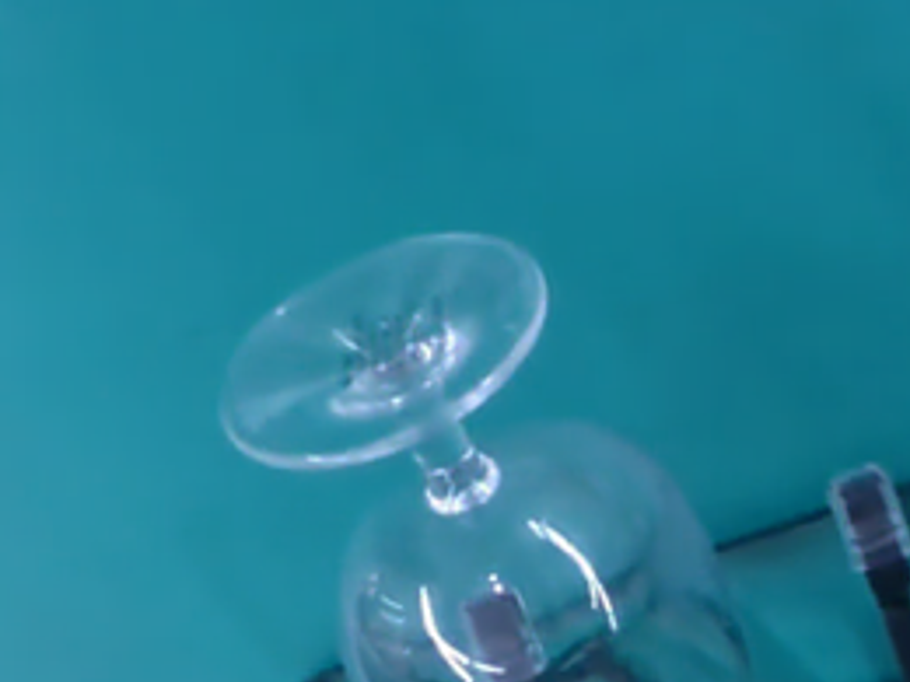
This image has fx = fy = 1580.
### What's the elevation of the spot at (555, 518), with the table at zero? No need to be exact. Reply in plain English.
Relative to the table, the height of the spot at (555, 518) is 118 millimetres.

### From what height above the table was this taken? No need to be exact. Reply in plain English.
The lens's height over the table is 453 millimetres.

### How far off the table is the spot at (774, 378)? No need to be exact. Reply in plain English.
The spot at (774, 378) is 0 millimetres above the table.

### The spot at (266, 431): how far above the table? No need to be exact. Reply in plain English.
Relative to the table, the height of the spot at (266, 431) is 162 millimetres.

